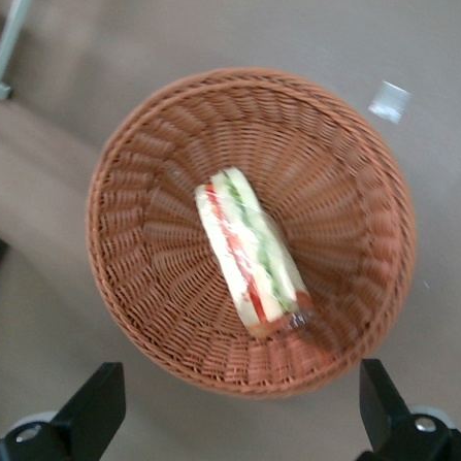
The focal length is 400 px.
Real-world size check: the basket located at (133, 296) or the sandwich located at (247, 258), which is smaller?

the sandwich

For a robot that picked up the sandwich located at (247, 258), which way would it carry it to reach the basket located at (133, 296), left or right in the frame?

left

